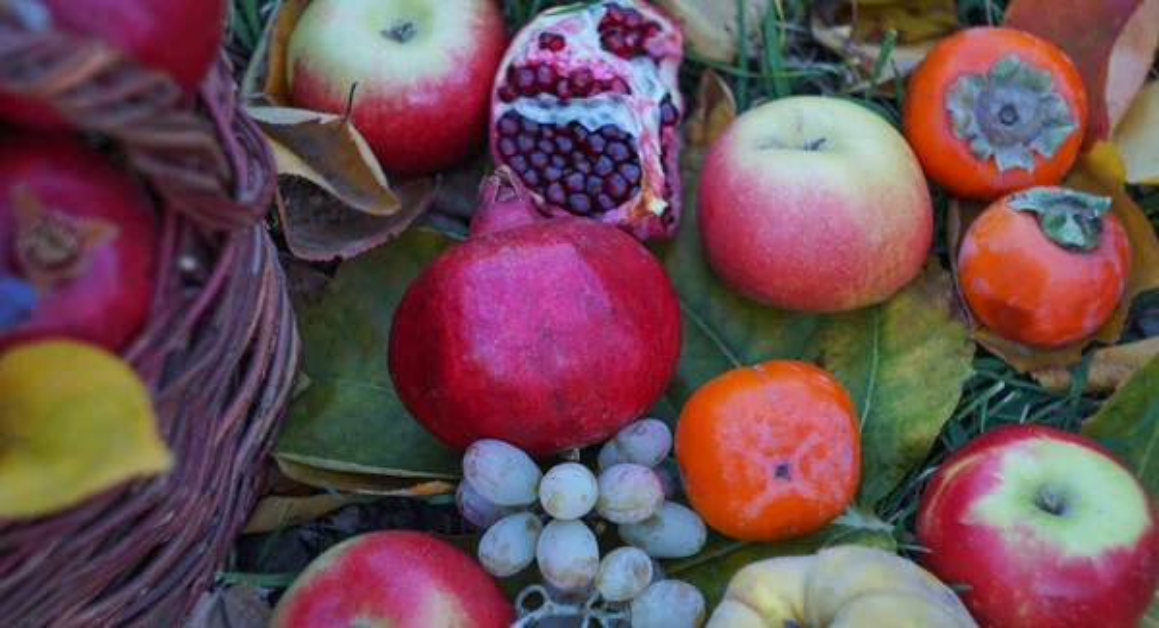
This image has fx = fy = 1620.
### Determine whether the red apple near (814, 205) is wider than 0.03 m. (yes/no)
yes

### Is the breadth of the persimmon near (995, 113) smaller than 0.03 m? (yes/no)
no

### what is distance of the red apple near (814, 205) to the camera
about 0.492 m

